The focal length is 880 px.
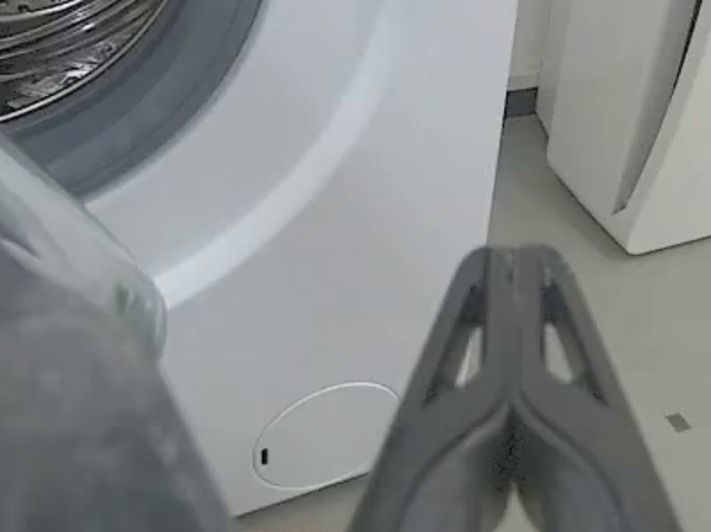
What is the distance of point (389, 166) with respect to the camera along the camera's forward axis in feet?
1.698

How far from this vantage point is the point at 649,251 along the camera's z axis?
3.181ft

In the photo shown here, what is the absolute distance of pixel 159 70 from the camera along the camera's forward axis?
1.543ft

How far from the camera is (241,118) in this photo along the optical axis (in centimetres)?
49.0

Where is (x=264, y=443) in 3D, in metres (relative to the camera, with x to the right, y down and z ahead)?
(-0.063, 0.125, 0.643)

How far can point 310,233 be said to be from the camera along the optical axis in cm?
53.1

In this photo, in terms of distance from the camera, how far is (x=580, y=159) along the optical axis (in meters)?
1.014

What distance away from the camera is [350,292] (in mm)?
574

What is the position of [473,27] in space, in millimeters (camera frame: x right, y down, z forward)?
(62, -131, 470)

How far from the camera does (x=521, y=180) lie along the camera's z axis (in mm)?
1076

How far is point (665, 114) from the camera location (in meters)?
0.830

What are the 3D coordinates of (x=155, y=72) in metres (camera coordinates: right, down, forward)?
(-0.102, -0.100, 0.471)
